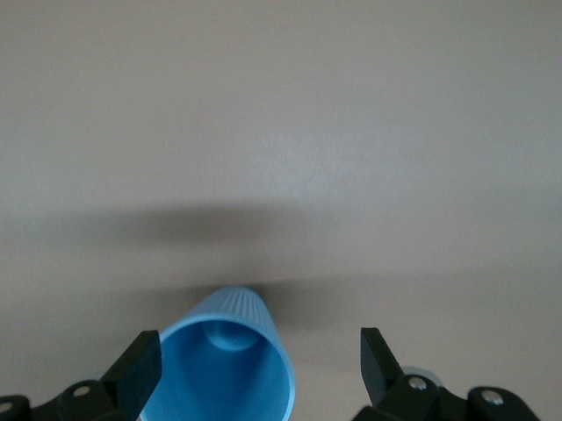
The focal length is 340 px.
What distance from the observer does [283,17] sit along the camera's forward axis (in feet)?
0.86

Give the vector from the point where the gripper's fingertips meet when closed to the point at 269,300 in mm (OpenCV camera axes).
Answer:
(-1, 13, 115)

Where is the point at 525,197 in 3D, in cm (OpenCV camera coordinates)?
(20.3, -1.2, 28.2)

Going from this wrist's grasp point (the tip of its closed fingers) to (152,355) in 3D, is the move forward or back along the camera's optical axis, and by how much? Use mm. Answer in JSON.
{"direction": "back", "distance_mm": 24}

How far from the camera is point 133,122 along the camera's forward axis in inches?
10.39

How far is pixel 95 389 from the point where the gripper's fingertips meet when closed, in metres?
0.08

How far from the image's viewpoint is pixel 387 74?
0.27 m

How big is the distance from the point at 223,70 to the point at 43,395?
30.0 centimetres

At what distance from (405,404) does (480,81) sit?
272 millimetres

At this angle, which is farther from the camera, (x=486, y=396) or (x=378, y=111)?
(x=378, y=111)

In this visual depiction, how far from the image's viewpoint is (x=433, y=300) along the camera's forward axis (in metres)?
0.28

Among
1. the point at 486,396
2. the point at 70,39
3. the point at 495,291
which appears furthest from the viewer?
the point at 495,291

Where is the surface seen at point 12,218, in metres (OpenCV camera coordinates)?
(-0.213, 0.005, 0.265)

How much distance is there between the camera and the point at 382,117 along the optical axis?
272 mm

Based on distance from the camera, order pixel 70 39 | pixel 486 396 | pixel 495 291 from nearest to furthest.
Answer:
pixel 486 396 < pixel 70 39 < pixel 495 291

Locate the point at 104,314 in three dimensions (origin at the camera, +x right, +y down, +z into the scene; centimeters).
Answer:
(-14.5, 8.3, 27.3)

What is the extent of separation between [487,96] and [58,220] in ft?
1.18

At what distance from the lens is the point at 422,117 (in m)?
0.27

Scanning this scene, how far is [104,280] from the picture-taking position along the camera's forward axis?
27.1 cm

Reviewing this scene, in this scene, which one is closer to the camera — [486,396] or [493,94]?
[486,396]

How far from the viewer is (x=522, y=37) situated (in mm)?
273

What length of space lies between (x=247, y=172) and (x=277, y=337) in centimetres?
12.9

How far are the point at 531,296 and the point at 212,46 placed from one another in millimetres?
336

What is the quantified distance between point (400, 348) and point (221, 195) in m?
0.20

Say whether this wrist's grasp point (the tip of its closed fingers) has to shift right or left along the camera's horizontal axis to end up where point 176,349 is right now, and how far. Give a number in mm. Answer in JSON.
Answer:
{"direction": "left", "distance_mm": 62}

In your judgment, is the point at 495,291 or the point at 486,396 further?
the point at 495,291

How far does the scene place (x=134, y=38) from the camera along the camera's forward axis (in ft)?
0.85
